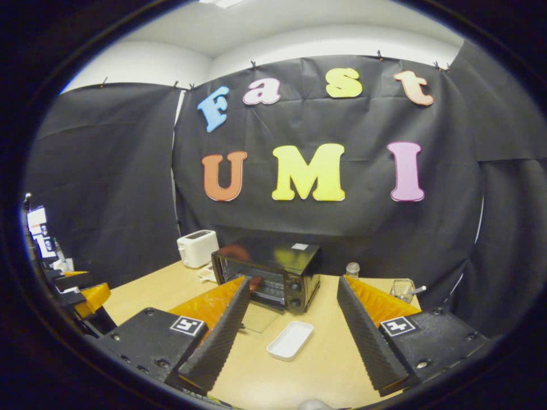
Operator: What's the camera depth reading for the empty white tray @ [289, 340]? Report lengths in metres.
Robot: 0.360
Operator: Give me the range from the camera to the oven @ [273, 267]. Report lengths in metres.
Robot: 0.492
Operator: What depth would a depth sensor at the camera report for the surface at [370, 127]? Report lengths in metres.
Robot: 0.675
Operator: what depth is the surface at [290, 285] at
Report lengths in metres.
Robot: 0.468
Operator: Distance of the surface at [363, 130] from the lens? Report lengths in metres.
Robot: 0.691
Operator: Is the surface at [331, 214] at less than 0.6 metres from the camera? Answer yes or no.
Robot: No
